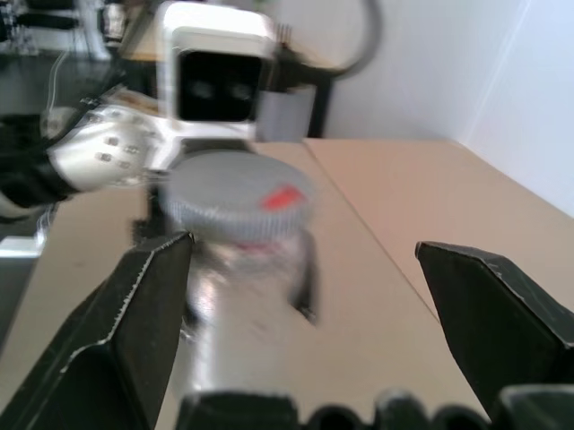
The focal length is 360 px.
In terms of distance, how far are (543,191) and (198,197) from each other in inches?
31.02

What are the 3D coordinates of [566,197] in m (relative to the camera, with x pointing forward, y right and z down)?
(0.646, 0.525, -0.032)

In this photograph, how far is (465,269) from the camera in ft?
0.261

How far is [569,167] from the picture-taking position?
64.1 centimetres

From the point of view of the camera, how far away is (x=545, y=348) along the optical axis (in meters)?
0.060

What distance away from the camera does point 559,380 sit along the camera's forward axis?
5.8cm

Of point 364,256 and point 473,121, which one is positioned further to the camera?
point 473,121

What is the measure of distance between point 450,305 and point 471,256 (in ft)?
0.050

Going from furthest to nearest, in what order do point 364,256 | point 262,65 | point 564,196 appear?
point 564,196 → point 364,256 → point 262,65

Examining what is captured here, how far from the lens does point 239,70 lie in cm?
16.1

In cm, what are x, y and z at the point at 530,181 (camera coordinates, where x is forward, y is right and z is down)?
(70.8, 50.2, -6.8)

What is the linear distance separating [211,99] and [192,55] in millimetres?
23

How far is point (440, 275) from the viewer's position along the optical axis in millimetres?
91

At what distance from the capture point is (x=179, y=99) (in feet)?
0.535

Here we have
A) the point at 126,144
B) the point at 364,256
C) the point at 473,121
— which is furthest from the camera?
the point at 473,121

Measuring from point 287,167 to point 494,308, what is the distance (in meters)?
0.094

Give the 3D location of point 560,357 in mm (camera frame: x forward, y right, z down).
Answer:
(58, 46, 24)

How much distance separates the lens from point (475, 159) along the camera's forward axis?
801mm

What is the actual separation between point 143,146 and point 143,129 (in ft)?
0.036

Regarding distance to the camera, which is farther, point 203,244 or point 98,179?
point 98,179

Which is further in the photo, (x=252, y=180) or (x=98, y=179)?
(x=98, y=179)

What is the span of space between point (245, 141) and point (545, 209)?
67.3 centimetres

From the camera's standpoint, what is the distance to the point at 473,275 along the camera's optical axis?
7.7cm
